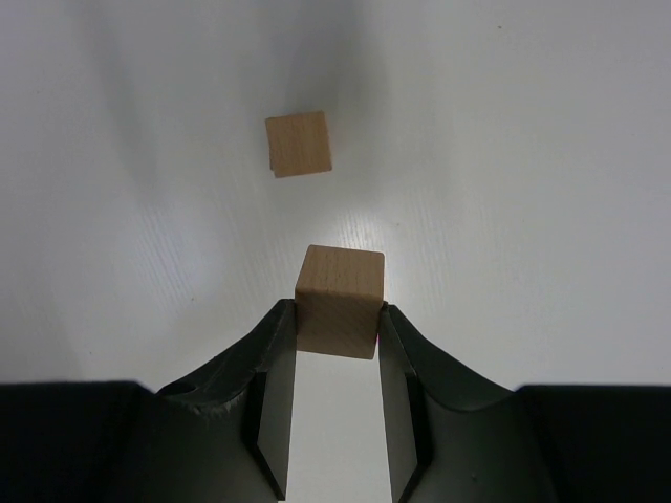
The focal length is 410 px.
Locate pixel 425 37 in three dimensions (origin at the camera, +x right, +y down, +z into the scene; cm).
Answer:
(5.5, -14.6, 27.3)

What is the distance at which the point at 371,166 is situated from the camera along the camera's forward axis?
0.297m

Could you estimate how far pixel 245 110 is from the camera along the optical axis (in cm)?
28.3

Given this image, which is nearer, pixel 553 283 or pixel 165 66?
pixel 165 66

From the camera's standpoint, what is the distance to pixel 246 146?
29.0 cm

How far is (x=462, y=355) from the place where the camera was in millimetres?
347

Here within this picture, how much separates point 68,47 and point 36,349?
0.233 metres

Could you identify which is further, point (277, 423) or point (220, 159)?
point (220, 159)

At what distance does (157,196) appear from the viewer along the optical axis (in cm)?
29.9

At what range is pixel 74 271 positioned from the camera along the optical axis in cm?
31.4

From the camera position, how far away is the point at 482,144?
295 mm

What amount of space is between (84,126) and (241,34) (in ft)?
0.415

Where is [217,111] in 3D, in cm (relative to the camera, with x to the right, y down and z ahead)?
(-8.7, -10.0, 28.3)

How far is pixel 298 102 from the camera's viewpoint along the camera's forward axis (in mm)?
283

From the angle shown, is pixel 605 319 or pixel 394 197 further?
pixel 605 319

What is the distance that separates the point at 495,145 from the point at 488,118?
19mm

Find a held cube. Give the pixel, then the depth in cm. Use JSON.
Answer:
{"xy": [341, 283], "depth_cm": 14.0}

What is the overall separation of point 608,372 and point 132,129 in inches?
16.85
